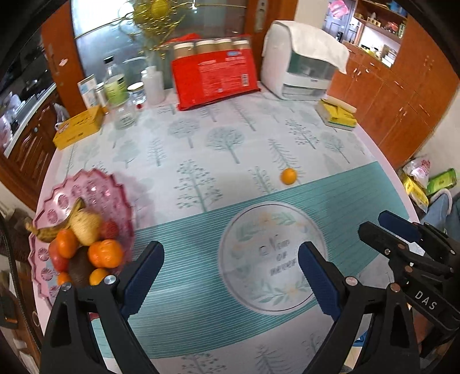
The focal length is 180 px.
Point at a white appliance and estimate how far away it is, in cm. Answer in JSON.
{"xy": [302, 62], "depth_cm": 41.3}
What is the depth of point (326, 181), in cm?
37.3
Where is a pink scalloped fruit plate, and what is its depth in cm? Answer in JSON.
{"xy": [95, 187], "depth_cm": 26.5}
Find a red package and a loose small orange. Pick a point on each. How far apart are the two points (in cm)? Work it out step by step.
Red package: at (214, 76), depth: about 42.1 cm
Loose small orange: at (288, 176), depth: about 33.5 cm
Gap in the image plane: about 33.9 cm
Depth gap = 42.1 - 33.5 = 8.6 cm
Distance = sqrt(gap in the image plane^2 + depth gap^2) = sqrt(33.9^2 + 8.6^2) = 35.0 cm
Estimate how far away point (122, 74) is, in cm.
38.0
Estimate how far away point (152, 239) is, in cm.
27.8
